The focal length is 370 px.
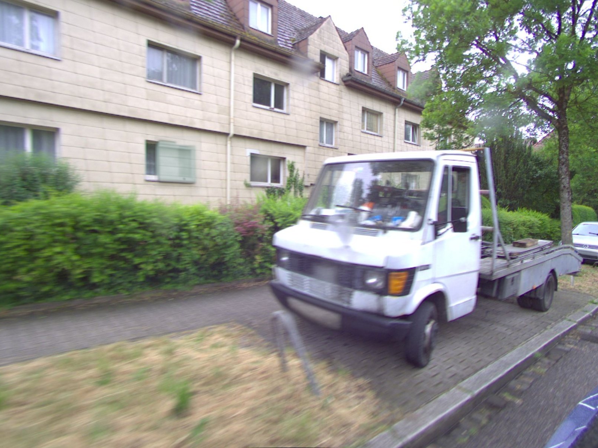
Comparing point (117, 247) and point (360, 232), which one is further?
point (117, 247)

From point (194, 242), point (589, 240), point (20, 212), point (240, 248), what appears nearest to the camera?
point (20, 212)

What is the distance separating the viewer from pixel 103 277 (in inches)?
199

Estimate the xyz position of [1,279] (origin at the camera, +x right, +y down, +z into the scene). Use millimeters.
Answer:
(-3507, 630, 4320)

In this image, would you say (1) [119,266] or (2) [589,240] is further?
(2) [589,240]

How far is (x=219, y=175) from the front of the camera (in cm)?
1195

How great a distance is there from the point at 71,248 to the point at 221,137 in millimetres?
7732

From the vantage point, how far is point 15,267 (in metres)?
4.41

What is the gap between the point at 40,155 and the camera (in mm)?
7379

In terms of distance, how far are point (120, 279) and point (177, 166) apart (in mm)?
6882

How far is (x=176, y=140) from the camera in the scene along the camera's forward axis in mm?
10918

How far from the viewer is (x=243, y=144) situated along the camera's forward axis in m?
12.5

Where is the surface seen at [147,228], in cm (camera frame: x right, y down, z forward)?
(-219, 6, 532)

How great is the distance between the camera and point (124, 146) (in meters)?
9.91

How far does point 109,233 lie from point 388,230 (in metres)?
3.66

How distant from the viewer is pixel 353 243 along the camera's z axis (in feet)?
11.4

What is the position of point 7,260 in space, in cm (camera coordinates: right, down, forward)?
(-339, 40, 427)

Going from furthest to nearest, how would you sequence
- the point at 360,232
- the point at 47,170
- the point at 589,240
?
the point at 589,240, the point at 47,170, the point at 360,232

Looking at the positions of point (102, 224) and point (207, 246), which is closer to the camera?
point (102, 224)

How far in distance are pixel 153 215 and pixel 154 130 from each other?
19.4 ft

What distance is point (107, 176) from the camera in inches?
380

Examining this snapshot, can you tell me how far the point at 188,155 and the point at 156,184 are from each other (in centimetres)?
163

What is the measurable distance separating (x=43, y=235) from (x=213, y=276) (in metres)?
2.61
